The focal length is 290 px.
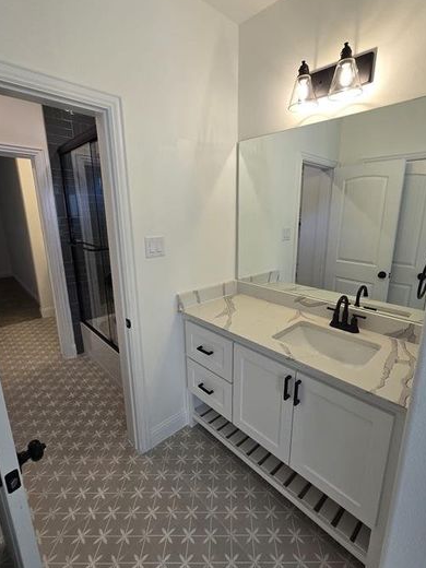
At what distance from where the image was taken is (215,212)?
6.23ft

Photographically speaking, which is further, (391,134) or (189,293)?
(189,293)

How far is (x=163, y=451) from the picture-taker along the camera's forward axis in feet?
6.12

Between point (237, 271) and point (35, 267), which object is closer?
point (237, 271)

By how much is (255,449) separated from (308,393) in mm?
695

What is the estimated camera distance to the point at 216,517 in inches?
57.7

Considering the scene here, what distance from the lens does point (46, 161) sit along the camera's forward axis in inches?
103

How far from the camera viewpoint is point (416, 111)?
1214 millimetres

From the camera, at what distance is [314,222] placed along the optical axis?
1773mm

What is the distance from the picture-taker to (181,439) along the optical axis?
77.1 inches

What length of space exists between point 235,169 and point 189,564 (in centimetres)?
211

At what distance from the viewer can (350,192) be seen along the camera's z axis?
1.56 metres

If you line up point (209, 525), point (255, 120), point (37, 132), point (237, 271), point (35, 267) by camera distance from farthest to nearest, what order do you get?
1. point (35, 267)
2. point (37, 132)
3. point (237, 271)
4. point (255, 120)
5. point (209, 525)

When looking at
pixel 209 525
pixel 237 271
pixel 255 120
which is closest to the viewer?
pixel 209 525

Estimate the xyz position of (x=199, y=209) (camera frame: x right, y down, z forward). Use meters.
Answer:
(-0.08, -0.47, 1.81)

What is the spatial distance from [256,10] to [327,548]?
2.79 m

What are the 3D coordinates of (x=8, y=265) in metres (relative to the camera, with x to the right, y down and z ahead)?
(-4.53, -0.41, 6.56)

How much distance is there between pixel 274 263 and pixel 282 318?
0.47 meters

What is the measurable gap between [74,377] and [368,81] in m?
3.00

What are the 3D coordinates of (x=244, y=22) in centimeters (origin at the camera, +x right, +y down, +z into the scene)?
(19, -158, 169)

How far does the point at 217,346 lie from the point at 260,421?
44 centimetres

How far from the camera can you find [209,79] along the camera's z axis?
1.68 metres

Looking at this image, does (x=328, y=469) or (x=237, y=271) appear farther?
(x=237, y=271)
